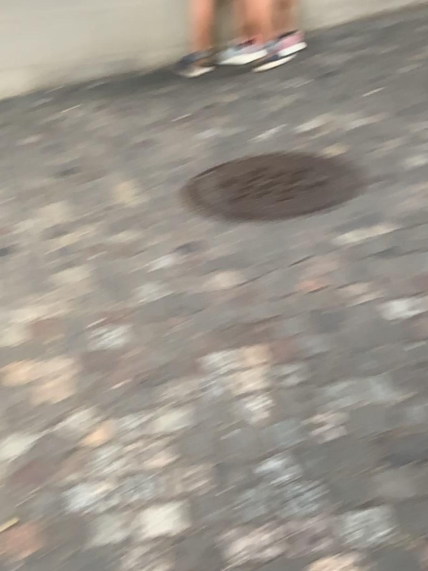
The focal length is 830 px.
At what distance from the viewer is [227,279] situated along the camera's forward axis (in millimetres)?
2718

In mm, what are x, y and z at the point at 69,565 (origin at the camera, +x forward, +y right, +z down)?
(1695, -296, 570)

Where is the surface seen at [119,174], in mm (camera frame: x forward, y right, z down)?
(3580, -414, -483)

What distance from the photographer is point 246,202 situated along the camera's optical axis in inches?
127

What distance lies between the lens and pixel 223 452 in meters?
1.99

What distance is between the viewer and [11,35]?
4.80 metres

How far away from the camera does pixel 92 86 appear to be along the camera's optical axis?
489 centimetres

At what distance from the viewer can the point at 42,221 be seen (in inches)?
126

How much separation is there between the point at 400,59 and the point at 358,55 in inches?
11.4

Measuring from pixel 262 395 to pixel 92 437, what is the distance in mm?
454

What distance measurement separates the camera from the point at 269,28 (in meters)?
4.88

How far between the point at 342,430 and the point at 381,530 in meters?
0.32

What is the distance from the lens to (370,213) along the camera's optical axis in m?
3.03

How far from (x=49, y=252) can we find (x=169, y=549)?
1.50 metres

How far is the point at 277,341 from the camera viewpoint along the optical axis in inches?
94.0

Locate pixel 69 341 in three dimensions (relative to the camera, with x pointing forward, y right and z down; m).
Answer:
(2.46, -0.43, 0.17)
